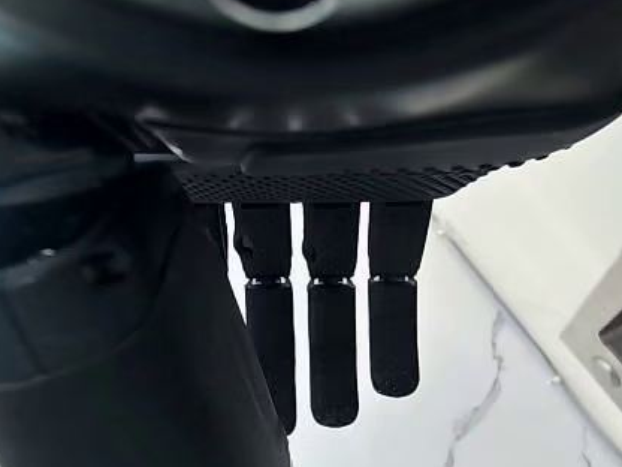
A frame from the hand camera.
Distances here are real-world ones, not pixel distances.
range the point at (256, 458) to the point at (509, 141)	58 mm
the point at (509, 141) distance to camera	65 mm
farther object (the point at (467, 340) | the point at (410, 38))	the point at (467, 340)
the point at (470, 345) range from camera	470 mm
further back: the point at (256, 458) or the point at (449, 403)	the point at (449, 403)
